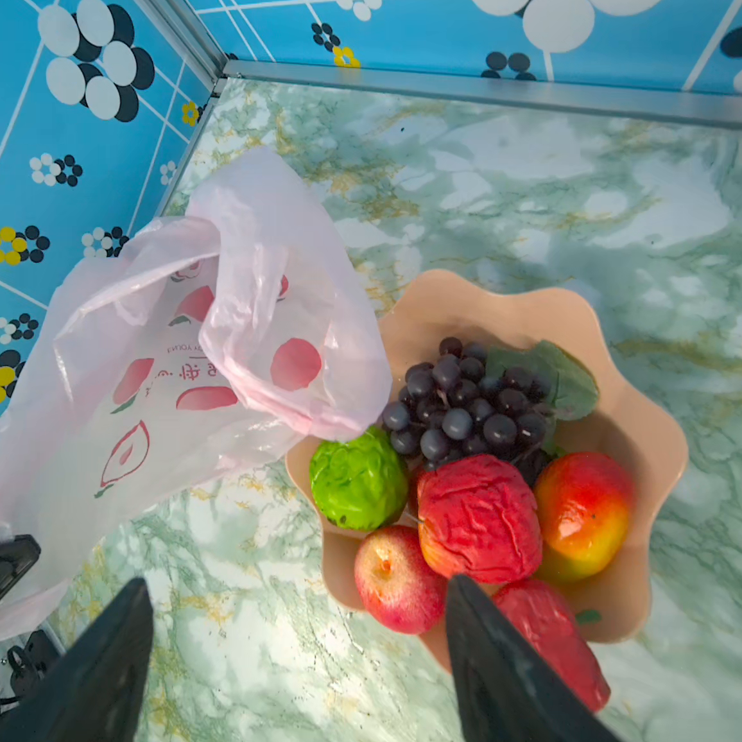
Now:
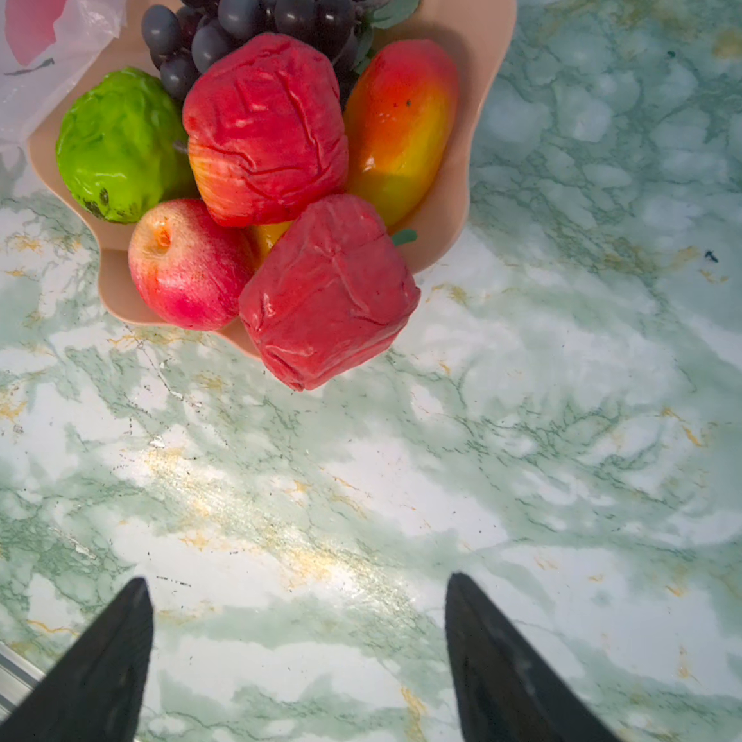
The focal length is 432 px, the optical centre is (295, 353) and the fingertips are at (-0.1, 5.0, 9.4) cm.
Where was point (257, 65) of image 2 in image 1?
[478, 494]
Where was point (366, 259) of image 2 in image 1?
[562, 653]
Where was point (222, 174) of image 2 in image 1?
[448, 565]
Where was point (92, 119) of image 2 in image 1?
[342, 465]
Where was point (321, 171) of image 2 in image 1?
[523, 570]
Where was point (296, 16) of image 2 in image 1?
[501, 435]
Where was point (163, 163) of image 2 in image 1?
[387, 501]
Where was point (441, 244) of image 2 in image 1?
[625, 629]
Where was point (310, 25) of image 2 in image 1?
[511, 440]
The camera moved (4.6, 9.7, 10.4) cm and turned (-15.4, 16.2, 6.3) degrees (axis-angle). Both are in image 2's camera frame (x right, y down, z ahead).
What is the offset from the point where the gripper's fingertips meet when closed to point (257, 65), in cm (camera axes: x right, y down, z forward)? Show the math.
In image 1: (478, 494)
Lens distortion: small, but non-square pixels can throw off triangulation
Depth by eye ~ 15.9 cm
Right of the camera ~ -1.4 cm
Down from the camera ~ -10.0 cm
From the fingertips = (right, down, depth) - fingertips = (-1.4, -10.0, 15.9) - (-0.1, 5.0, 9.4) = (-1.3, -15.0, 6.5) cm
Between the fingers? no
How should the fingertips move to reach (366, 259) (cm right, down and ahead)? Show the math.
In image 1: (562, 653)
Lens distortion: small, but non-square pixels can throw off triangulation
Depth by eye ~ 16.7 cm
Right of the camera ~ 2.7 cm
Down from the camera ~ -3.4 cm
From the fingertips = (right, down, depth) - fingertips = (2.7, -3.4, 16.7) - (-0.1, 5.0, 9.4) = (2.8, -8.4, 7.3) cm
Between the fingers? no
